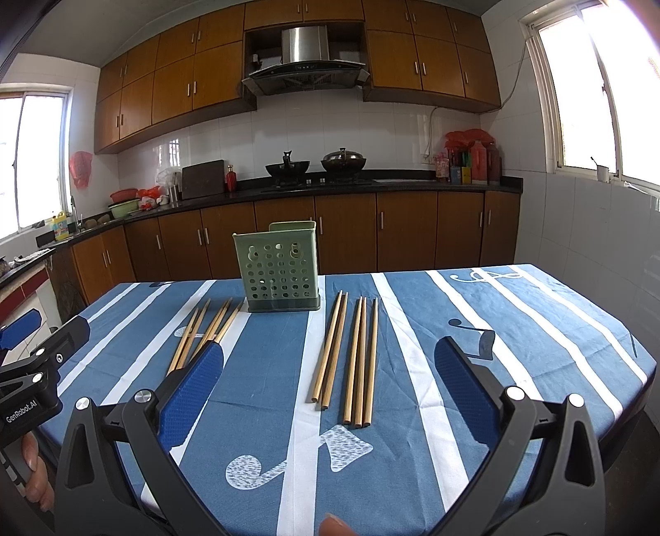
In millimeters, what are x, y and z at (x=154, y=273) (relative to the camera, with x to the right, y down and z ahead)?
(-1369, 48, 1646)

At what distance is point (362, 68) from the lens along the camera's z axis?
51.82 inches

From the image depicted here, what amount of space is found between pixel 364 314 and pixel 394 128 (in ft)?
6.454

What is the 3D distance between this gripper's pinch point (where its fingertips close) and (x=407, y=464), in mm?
157

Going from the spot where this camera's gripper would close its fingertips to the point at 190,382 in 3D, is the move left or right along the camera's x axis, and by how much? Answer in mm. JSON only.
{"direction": "left", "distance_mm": 54}

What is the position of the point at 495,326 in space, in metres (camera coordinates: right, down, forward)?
(0.267, 0.095, 0.340)

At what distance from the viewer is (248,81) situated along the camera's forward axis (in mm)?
1349

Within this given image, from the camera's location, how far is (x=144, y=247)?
1569 mm

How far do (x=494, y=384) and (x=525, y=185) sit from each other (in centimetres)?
205.3

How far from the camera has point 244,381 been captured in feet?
0.908

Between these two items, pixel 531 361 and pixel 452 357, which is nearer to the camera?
pixel 452 357

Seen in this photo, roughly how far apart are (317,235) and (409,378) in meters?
1.368

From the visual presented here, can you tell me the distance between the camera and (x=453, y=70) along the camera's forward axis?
1335mm

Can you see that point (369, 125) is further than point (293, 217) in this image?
Yes

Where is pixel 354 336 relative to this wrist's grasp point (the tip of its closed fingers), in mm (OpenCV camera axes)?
(34, 60, 220)

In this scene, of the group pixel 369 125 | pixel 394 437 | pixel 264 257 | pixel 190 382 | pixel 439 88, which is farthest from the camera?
pixel 369 125

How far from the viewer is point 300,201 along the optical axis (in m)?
1.506

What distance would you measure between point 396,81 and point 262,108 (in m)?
1.094

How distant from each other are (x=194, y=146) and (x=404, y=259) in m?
2.008

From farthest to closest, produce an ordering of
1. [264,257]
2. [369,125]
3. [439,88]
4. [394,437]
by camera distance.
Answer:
[369,125]
[439,88]
[264,257]
[394,437]

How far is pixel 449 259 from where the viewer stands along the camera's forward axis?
5.428 ft

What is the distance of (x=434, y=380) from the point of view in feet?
0.854

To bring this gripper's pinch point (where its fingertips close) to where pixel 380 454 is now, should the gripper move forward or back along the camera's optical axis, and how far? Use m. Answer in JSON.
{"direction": "forward", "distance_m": 0.053}

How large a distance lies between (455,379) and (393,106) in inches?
88.82

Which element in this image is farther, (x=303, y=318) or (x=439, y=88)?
(x=439, y=88)

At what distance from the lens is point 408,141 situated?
189.0 cm

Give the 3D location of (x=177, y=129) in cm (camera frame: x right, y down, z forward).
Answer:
(-139.0, -126.6, 177.6)
